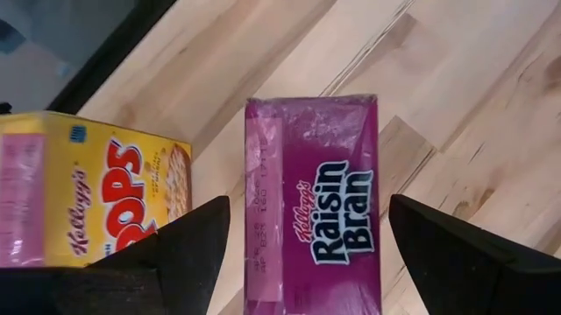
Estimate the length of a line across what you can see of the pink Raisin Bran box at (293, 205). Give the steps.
True span ≈ 3.8 cm
Edges: (246, 205), (377, 205)
Apparent span = 377 − 246 = 131 px
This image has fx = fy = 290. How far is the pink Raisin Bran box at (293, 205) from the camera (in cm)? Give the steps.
Depth = focal length × true span ÷ apparent span = 290 × 3.8 ÷ 131 = 8.4 cm
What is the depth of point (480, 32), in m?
0.210
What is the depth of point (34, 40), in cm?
22.9
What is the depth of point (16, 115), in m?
0.093
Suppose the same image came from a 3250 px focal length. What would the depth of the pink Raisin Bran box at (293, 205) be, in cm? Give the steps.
Depth = focal length × true span ÷ apparent span = 3250 × 3.8 ÷ 131 = 94.3 cm
